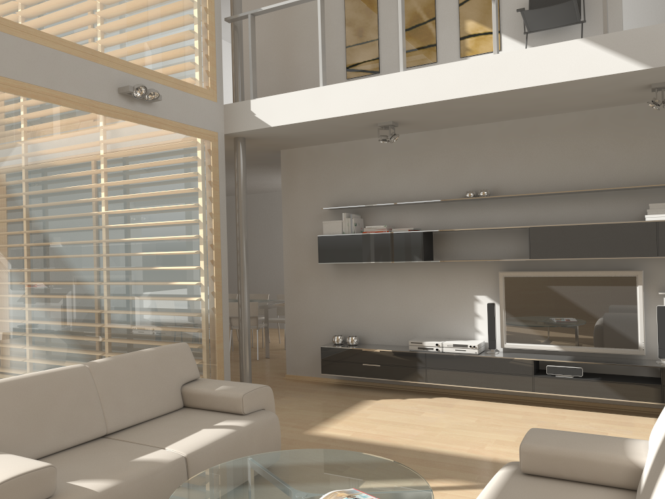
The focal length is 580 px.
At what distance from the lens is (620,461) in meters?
2.46

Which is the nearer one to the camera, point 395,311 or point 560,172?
point 560,172

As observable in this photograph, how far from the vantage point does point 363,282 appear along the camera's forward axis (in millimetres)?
6383

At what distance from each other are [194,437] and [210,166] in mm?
3060

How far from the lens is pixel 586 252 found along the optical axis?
5029 millimetres

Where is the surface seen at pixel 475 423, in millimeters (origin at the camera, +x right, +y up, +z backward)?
(1205, -1461, -4892)

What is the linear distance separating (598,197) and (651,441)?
3311mm

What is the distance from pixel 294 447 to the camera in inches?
173

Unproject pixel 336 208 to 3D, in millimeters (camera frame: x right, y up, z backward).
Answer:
(46, 448, -6312)

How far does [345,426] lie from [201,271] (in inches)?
77.8

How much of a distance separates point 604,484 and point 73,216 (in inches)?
150

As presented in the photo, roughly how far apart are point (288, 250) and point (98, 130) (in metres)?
2.81

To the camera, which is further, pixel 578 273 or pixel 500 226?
pixel 500 226

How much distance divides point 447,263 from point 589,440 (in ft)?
11.0

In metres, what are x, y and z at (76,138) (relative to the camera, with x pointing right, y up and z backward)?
(-1.93, 0.84, -4.37)

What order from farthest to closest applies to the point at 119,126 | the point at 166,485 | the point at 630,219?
the point at 630,219
the point at 119,126
the point at 166,485

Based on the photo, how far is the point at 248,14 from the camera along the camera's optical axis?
5802mm

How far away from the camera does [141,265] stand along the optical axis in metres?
4.89

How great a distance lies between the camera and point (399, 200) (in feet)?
20.2

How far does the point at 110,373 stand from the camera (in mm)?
3560

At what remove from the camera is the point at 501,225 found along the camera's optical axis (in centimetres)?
567

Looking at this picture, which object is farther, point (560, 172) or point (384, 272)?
point (384, 272)

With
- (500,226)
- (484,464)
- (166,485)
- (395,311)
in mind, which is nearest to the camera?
(166,485)
